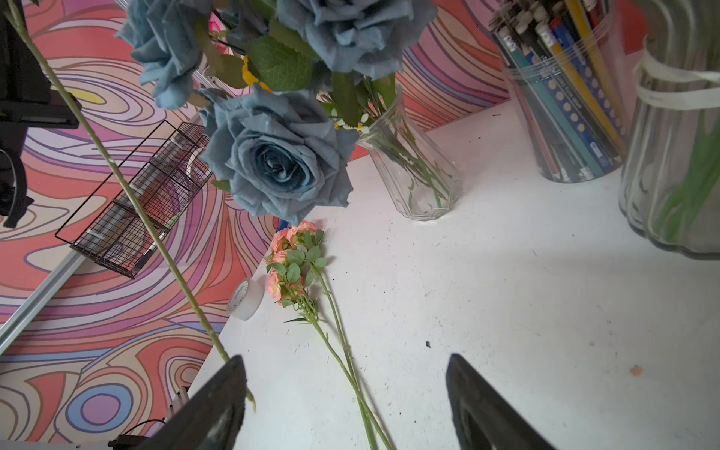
Find the depth of the surface at 84,178. (in inches) Digits only.

23.3

which is nearer, the surface at 338,176 or the surface at 171,323

surface at 338,176

Distance of the surface at 399,337 from the lens? (in inches) Digits only.

13.3

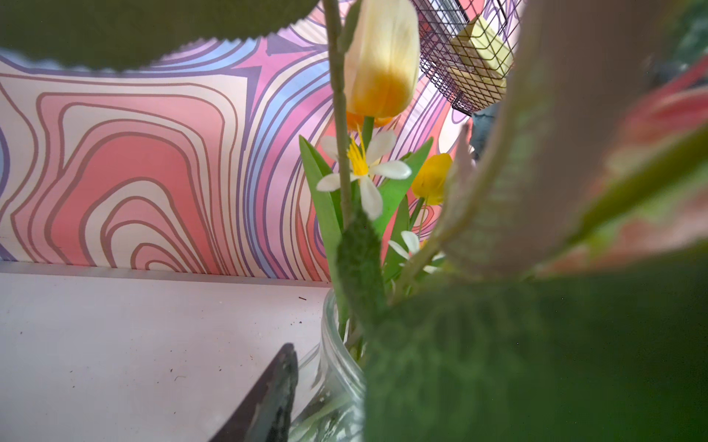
Find the depth of the surface at 107,163. (in inches) Digits only.

10.3

which is nearer, the surface at 83,79 or the surface at 285,277

surface at 83,79

Distance of the surface at 191,427 from the lens? (in inches) Digits only.

8.3

